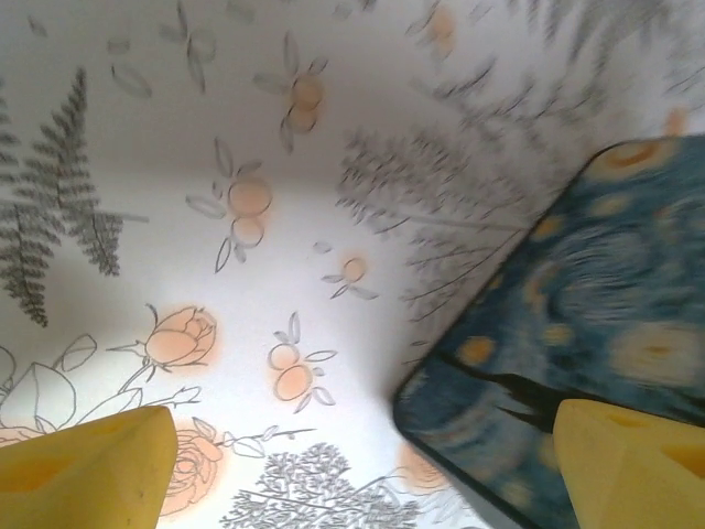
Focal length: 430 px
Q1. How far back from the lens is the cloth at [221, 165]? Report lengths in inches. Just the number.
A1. 4.8

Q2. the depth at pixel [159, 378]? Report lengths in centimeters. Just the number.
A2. 11.9

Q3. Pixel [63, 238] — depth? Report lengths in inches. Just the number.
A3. 4.1

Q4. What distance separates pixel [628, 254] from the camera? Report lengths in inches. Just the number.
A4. 5.7

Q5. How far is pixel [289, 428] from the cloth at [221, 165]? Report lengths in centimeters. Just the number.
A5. 8.7

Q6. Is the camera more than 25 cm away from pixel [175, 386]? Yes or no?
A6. no

